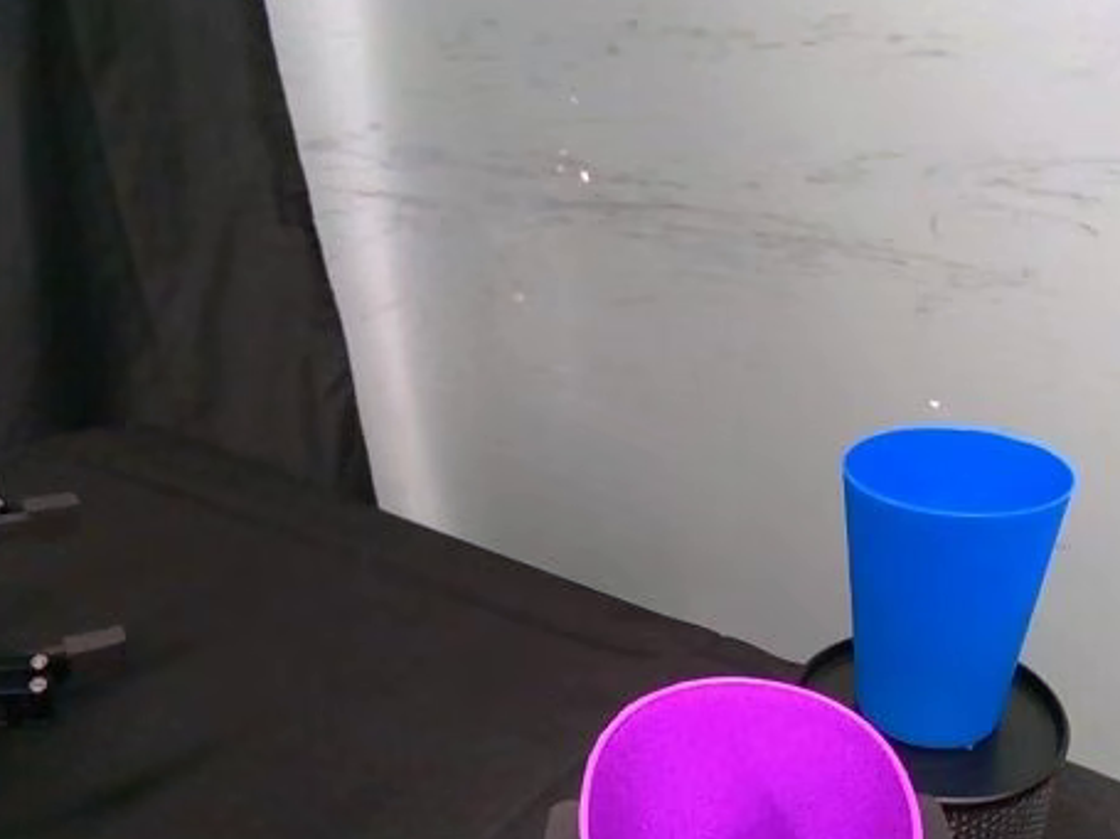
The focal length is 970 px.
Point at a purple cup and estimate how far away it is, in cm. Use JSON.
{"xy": [752, 827], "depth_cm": 17.1}
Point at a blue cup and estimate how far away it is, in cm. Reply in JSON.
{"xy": [968, 562], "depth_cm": 25.3}
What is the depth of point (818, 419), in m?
0.786
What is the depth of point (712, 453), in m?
0.862
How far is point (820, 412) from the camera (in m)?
0.782
